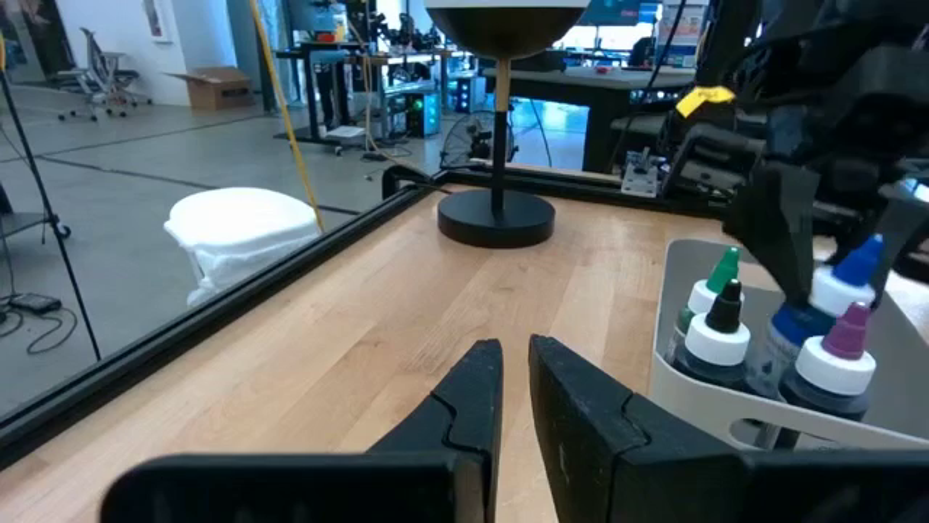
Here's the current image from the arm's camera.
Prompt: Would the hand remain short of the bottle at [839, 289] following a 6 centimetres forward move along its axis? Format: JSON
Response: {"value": true}

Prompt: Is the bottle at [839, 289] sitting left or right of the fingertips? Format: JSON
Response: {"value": "right"}

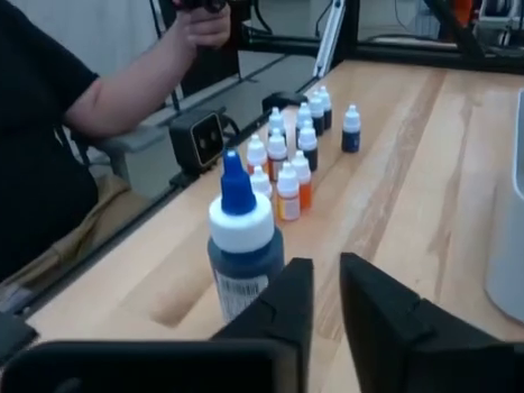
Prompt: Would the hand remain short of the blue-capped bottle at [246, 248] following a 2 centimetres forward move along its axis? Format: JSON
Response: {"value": true}

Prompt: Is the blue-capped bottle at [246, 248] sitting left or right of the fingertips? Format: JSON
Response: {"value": "left"}

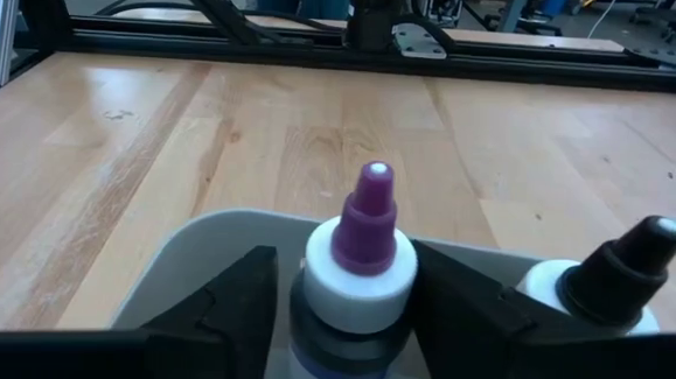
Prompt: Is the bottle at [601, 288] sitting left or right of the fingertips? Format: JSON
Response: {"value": "right"}

